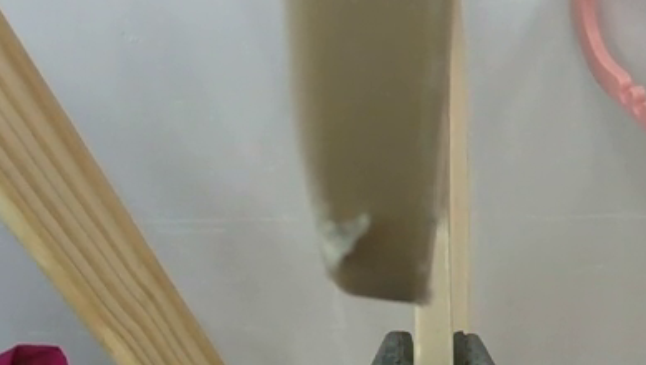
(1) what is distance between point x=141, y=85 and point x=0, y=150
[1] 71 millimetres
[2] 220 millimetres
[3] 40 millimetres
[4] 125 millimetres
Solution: 2
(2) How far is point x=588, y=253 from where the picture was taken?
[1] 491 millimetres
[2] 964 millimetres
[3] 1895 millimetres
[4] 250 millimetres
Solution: 1
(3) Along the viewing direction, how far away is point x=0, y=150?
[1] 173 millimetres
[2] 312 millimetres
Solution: 2
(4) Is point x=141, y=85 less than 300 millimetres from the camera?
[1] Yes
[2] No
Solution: 2
